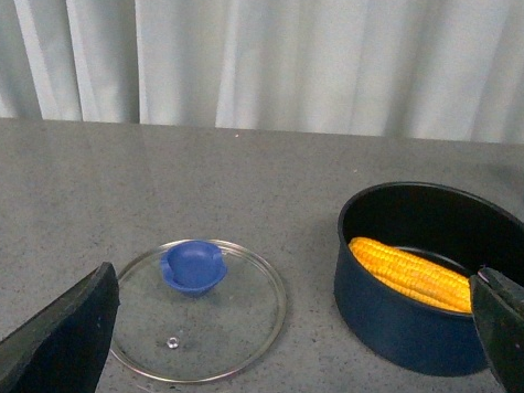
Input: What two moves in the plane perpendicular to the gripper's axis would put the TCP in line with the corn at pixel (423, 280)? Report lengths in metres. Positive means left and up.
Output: [-0.137, -0.181]
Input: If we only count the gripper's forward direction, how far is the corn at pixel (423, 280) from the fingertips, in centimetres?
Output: 20.2
